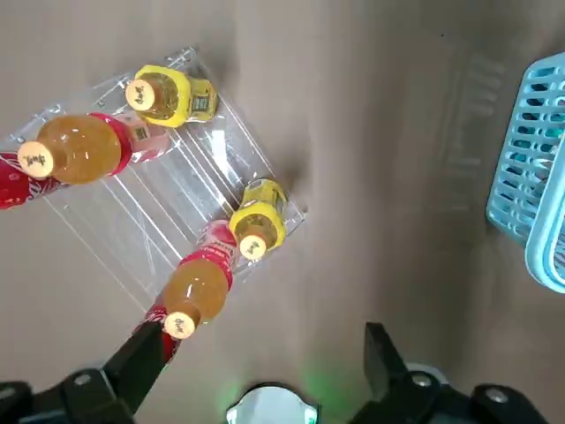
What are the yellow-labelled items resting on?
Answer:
They are resting on a clear plastic tray.
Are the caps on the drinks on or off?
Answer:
The caps are on.
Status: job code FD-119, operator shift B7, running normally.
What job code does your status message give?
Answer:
FD-119
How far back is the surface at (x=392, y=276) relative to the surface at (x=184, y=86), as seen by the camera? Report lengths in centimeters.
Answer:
around 25.2 cm
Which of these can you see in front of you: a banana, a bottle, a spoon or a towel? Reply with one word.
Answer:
Bottle
